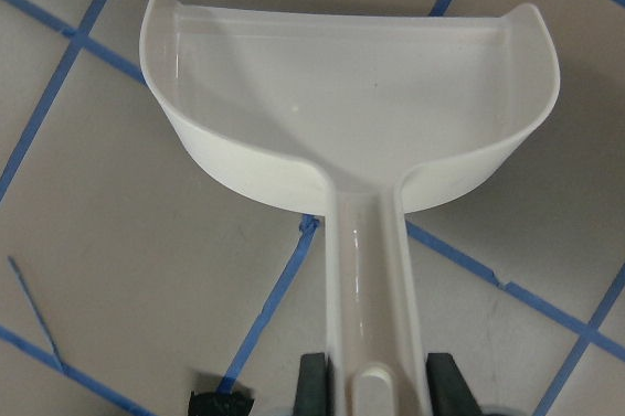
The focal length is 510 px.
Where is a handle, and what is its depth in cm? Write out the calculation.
Position in the image: (373, 321)
Edge pixels: (328, 332), (418, 327)
Size in the image = √((418 − 328)² + (332 − 327)²) = 90 px
Actual size ≈ 2.7 cm
Depth = focal length × actual size ÷ size in the image = 510 × 2.7 ÷ 90 = 15.3 cm
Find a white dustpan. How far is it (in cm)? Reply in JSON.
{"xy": [353, 120], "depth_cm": 30.2}
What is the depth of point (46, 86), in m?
0.41
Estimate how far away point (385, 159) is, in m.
0.29
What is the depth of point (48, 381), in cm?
42.5
